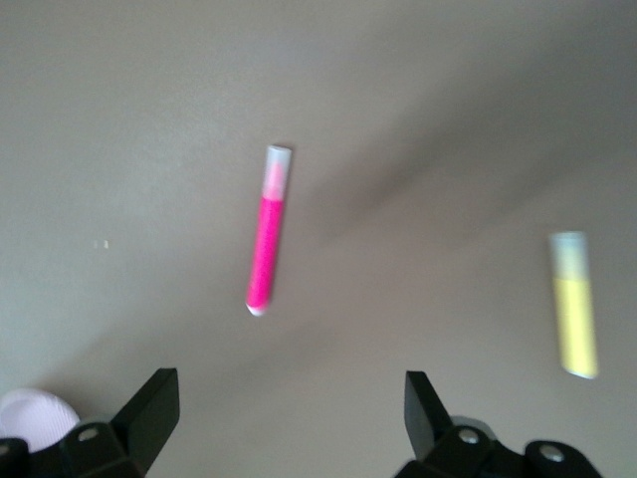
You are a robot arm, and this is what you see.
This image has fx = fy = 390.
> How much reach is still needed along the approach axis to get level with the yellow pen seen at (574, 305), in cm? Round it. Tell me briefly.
14 centimetres forward.
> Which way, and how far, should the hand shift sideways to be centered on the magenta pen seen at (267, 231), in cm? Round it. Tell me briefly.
3 centimetres to the left, more or less.
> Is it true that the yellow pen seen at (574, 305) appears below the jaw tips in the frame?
No.
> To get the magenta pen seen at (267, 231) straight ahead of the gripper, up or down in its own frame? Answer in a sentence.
Shift up.
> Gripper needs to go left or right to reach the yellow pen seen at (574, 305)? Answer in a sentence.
The answer is right.
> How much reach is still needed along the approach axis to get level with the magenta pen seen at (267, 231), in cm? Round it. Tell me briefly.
14 centimetres from the fingertips.
